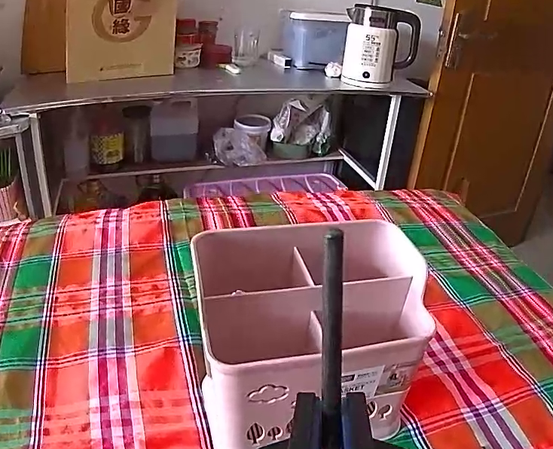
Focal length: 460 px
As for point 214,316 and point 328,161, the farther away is point 328,161.
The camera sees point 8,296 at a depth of 43.8 centimetres.
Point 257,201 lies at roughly 64.6 centimetres from the camera.
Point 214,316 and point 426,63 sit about 148.4 centimetres from each other.
